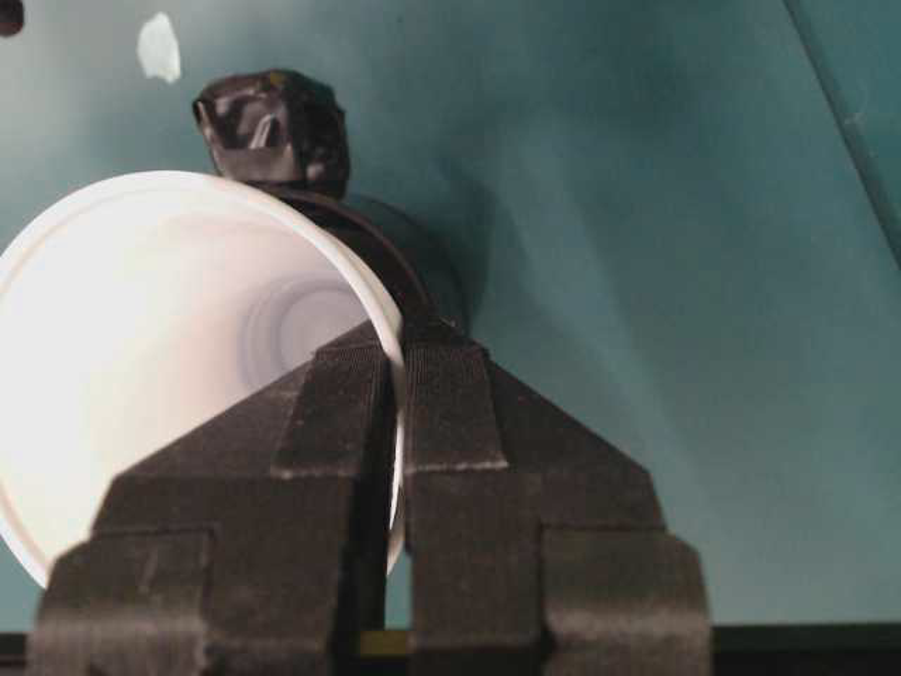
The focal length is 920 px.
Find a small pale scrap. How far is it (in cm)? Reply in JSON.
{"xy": [158, 42], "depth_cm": 25.6}
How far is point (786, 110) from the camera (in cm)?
23.5
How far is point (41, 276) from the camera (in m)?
0.160
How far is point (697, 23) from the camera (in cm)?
23.6
